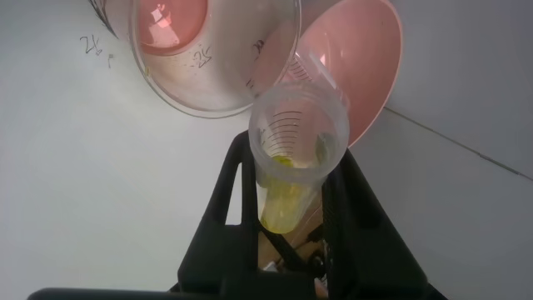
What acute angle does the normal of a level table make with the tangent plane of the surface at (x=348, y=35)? 40°
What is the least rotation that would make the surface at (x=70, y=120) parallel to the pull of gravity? 90°
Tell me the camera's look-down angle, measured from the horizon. 41°
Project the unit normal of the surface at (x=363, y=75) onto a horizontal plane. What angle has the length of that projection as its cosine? 27°
